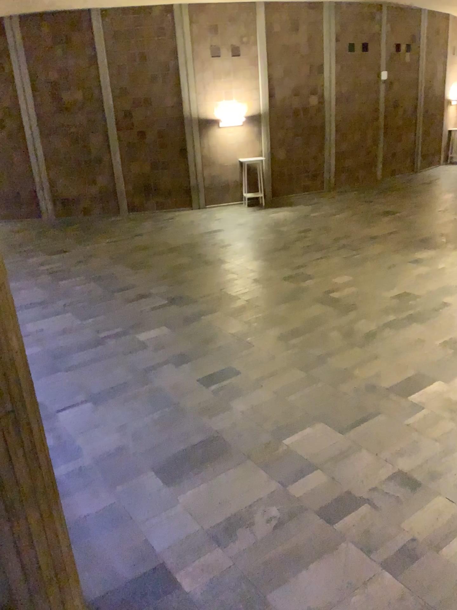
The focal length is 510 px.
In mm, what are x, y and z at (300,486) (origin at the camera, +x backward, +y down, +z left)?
(-3285, 1218, -470)

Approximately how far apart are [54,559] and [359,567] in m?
1.56

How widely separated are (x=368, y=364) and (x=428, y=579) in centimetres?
230

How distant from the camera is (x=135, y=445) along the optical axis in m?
3.83

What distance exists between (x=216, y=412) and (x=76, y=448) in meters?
1.13

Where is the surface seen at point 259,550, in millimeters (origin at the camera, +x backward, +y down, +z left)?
(-2830, 1409, -179)

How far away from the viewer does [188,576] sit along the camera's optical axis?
2.67m

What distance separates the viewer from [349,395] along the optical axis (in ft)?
14.0

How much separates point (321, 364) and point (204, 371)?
3.61 ft

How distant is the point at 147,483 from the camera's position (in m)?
3.42

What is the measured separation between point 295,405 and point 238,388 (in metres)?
0.56

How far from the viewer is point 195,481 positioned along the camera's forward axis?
11.2 ft

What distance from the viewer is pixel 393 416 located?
3.93 m

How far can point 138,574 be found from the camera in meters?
2.71

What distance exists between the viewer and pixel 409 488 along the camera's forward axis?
3.19 m

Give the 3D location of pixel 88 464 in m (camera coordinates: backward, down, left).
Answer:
(-3.64, 1.20, 1.00)

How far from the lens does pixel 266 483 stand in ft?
11.0
